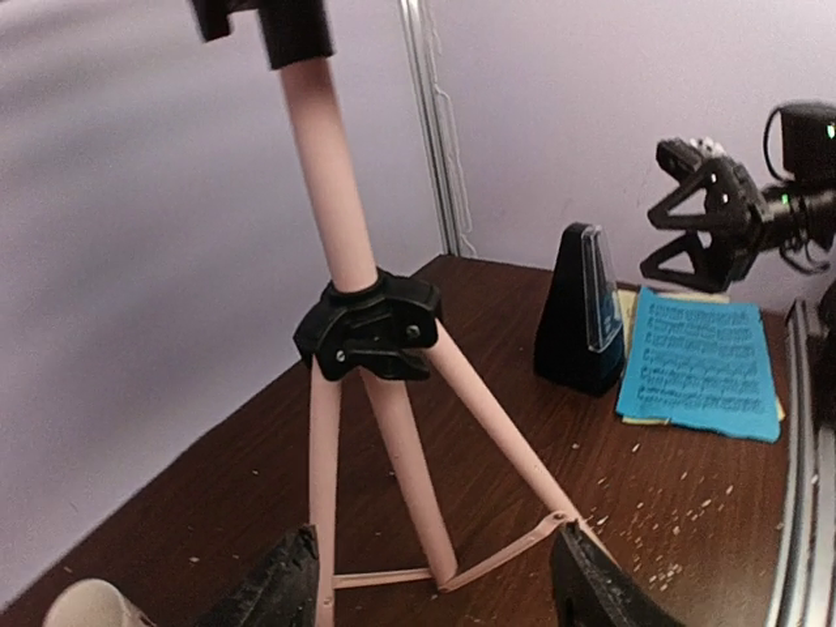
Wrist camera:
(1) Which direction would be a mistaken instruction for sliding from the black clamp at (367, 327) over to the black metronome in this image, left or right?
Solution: left
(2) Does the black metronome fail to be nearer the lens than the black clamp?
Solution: yes
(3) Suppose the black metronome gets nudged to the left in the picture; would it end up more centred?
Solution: yes
